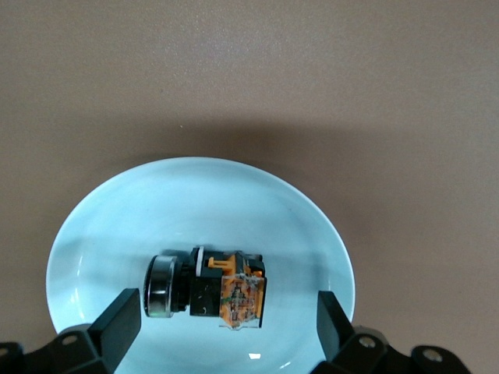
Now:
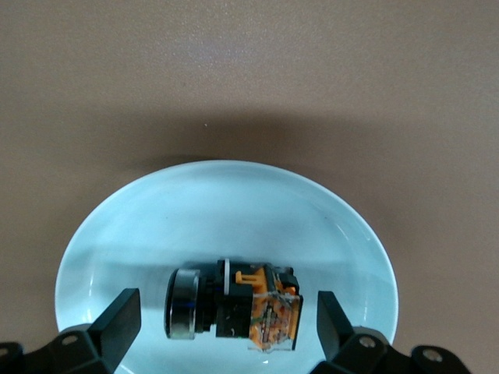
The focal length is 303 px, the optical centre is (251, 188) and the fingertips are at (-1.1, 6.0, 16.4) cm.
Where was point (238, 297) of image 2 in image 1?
[209, 279]
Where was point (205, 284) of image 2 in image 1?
[181, 268]
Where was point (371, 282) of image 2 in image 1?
[332, 270]
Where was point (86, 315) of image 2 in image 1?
[74, 298]
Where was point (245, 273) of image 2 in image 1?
[218, 259]
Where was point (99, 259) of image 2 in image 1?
[86, 248]
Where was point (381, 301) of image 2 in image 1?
[340, 286]
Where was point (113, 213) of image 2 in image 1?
[98, 205]
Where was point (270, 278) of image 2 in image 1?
[239, 263]
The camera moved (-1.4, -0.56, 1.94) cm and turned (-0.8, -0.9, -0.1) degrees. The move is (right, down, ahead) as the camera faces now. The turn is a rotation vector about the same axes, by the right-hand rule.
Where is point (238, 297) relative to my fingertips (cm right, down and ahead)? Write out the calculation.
Match in image 1: (209, 279)
Lens distortion: small
With the camera's turn undone = (209, 279) rotated by (0.8, 0.9, 0.1) degrees = (214, 274)
Shift in x = 214 − 238 = -24 px
Pixels from centre = 214 − 251 = -37 px
Depth = (focal length × move right − pixels from centre × move ahead) / shift = (303 × (-1.4) − (-37) × 1.94) / (-24) = (-424.2 − (-71.78)) / (-24) = -352.42 / (-24) = 14.7 cm
Right of the camera = (x − centre x) × depth / focal length = (238 − 251) × 14.7 / 303 = -0.6 cm
Down from the camera = (y − centre y) × depth / focal length = (297 − 188) × 14.7 / 303 = 5.3 cm
Offset = (right, down, depth) − fingertips = (-0.6, 5.3, 14.7) − (-1.1, 6.0, 16.4) = (0.5, -0.7, -1.7) cm
Is that point where the fingertips would close? yes
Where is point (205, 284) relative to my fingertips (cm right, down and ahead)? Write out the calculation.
Match in image 1: (181, 268)
Lens distortion: small
With the camera's turn undone = (181, 268) rotated by (0.8, 0.9, 0.1) degrees = (186, 263)
Shift in y = 263 − 284 = -21 px
Pixels from centre = 263 − 188 = 75 px
Depth = (focal length × move down − pixels from centre × move ahead) / shift = (303 × (-0.56) − 75 × 1.94) / (-21) = (-169.68 − 145.5) / (-21) = -315.18 / (-21) = 15.0 cm
Right of the camera = (x − centre x) × depth / focal length = (205 − 251) × 15.0 / 303 = -2.3 cm
Down from the camera = (y − centre y) × depth / focal length = (284 − 188) × 15.0 / 303 = 4.8 cm
Offset = (right, down, depth) − fingertips = (-2.3, 4.8, 15.0) − (-1.1, 6.0, 16.4) = (-1.2, -1.2, -1.4) cm
Is that point where the fingertips would close? maybe
